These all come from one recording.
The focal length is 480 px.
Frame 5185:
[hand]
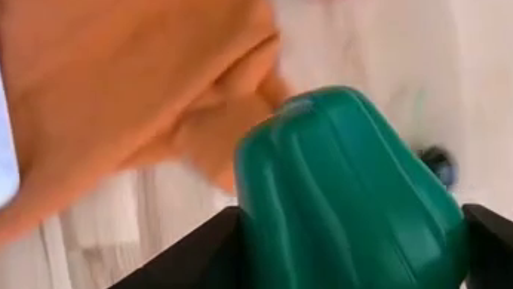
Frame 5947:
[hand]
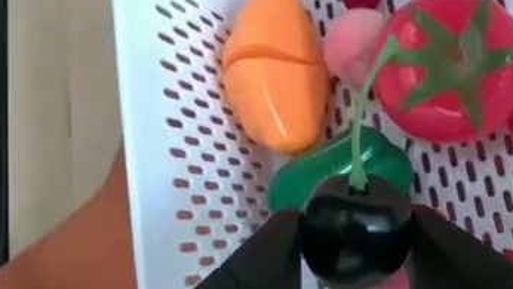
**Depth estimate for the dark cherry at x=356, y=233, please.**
9.0 centimetres

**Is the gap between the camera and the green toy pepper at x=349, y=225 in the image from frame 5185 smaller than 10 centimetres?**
Yes

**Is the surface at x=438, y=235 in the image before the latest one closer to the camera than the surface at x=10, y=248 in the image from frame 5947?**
Yes

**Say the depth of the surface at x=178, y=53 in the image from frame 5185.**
24.0 centimetres

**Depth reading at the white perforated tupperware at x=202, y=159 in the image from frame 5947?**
18.9 centimetres

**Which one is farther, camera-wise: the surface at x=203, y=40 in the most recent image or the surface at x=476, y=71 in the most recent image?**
The surface at x=203, y=40 in the most recent image

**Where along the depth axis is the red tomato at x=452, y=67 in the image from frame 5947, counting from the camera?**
14.9 centimetres

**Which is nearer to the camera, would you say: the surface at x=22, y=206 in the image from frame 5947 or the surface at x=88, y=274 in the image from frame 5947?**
The surface at x=88, y=274 in the image from frame 5947

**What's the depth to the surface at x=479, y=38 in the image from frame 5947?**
14.7 centimetres

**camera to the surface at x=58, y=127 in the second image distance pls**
30.3 centimetres

